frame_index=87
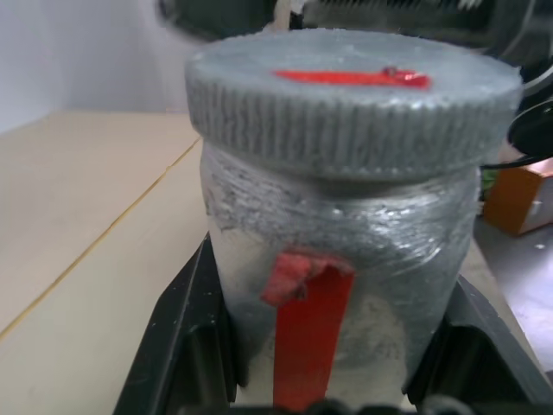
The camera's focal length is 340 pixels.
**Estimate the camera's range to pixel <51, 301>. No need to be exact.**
About 27 cm from the camera.

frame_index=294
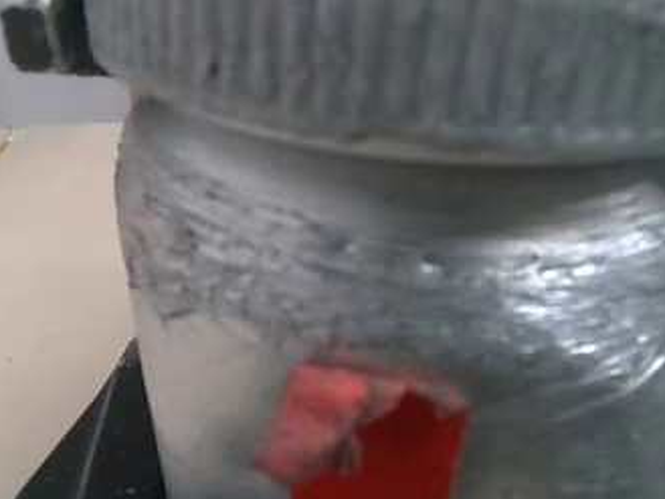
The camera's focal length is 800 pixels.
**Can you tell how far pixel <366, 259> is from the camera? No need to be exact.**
Looks like 5 cm.

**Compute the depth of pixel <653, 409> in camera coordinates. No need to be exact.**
It's roughly 5 cm from the lens.

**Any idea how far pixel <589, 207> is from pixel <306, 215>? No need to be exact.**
About 2 cm.

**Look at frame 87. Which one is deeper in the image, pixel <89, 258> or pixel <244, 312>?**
That would be pixel <89, 258>.

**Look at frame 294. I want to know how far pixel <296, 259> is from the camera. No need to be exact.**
I'd say 5 cm.

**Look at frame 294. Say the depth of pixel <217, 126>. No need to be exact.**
Around 5 cm.

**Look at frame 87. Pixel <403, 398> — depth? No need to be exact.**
Maybe 7 cm.

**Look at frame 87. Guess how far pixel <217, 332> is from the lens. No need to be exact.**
6 cm from the camera.

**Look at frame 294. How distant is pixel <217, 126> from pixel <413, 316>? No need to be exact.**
Just about 2 cm.

